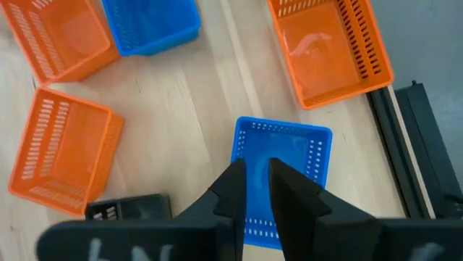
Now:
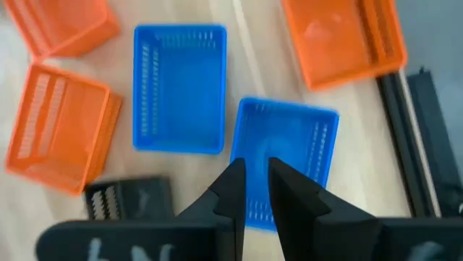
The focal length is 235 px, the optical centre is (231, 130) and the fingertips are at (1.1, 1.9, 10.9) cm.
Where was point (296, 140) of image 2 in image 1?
[292, 157]
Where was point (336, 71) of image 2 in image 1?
[328, 90]
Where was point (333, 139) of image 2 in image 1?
[327, 156]
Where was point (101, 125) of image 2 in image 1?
[103, 145]
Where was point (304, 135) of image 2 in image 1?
[300, 152]
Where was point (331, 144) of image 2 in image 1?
[325, 161]
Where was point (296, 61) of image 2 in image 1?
[290, 80]
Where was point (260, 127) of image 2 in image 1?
[257, 145]
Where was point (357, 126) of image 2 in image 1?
[351, 142]
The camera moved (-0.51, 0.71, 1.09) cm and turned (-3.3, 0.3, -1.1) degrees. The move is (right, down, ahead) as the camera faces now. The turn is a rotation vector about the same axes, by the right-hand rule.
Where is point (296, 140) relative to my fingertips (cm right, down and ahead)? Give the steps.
In image 1: (292, 157)
Lens distortion: small
With the camera's turn undone = (292, 157) rotated by (3.3, -0.3, 1.1) degrees = (290, 144)
Shift in x = 290 - 296 = -6 px, too small to triangulate
Depth by eye ≈ 32.1 cm
Right of the camera = (x - centre x) × depth / focal length = (296 - 231) × 32.1 / 235 = 8.9 cm
Down from the camera = (y - centre y) × depth / focal length = (140 - 130) × 32.1 / 235 = 1.4 cm
From the fingertips = (right, down, depth) - fingertips = (8.9, 1.4, 32.1) - (1.1, 1.9, 10.9) = (7.8, -0.5, 21.2) cm
Would the fingertips close on that exact spot? no
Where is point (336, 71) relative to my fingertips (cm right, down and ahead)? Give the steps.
In image 1: (328, 90)
Lens distortion: small
With the camera's turn undone = (328, 90) rotated by (3.3, -0.3, 1.1) degrees = (329, 78)
Shift in x = 329 - 336 = -7 px, too small to triangulate
Depth by eye ≈ 31.3 cm
Right of the camera = (x - centre x) × depth / focal length = (336 - 231) × 31.3 / 235 = 14.0 cm
Down from the camera = (y - centre y) × depth / focal length = (71 - 130) × 31.3 / 235 = -7.9 cm
From the fingertips = (right, down, depth) - fingertips = (14.0, -7.9, 31.3) - (1.1, 1.9, 10.9) = (12.9, -9.8, 20.4) cm
Would the fingertips close on that exact spot? no
